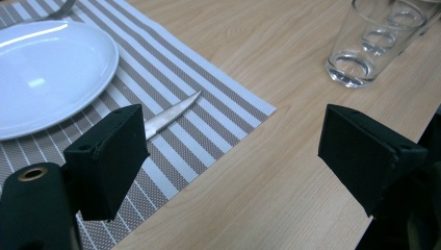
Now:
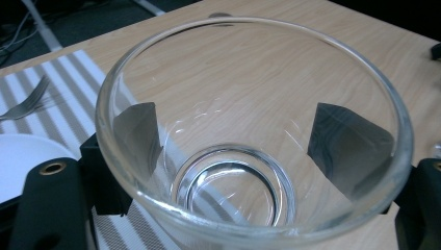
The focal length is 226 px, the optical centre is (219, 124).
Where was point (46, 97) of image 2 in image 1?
[74, 7]
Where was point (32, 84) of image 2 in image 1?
[63, 1]
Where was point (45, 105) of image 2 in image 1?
[75, 12]
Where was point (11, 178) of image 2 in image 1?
[63, 47]
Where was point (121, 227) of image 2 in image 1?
[140, 70]
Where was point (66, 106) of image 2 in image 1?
[92, 13]
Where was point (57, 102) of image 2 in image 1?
[85, 11]
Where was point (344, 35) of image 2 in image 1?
out of view
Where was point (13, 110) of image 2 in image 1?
[53, 15]
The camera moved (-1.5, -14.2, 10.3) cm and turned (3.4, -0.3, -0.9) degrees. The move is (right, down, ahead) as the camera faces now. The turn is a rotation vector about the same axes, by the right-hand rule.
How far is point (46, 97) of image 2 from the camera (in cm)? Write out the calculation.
In image 1: (74, 7)
Lens distortion: small
With the camera's turn undone = (74, 7) rotated by (-3.4, 0.3, 0.9) degrees = (81, 22)
Disparity in y = 22 - 97 = -75 px
Pixels from centre = 22 - 124 = -102 px
Depth = (focal length · move down - pixels from centre · move ahead) / disparity = (226 · (-14.2) - (-102) · 10.3) / (-75) = (-3209.2 - (-1050.6)) / (-75) = -2158.6 / (-75) = 28.8 cm
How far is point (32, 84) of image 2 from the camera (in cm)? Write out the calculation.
In image 1: (63, 1)
Lens distortion: small
With the camera's turn undone = (63, 1) rotated by (-3.4, 0.3, 0.9) degrees = (71, 16)
Disparity in y = 16 - 84 = -68 px
Pixels from centre = 16 - 124 = -108 px
Depth = (focal length · move down - pixels from centre · move ahead) / disparity = (226 · (-14.2) - (-108) · 10.3) / (-68) = (-3209.2 - (-1112.4)) / (-68) = -2096.8 / (-68) = 30.8 cm
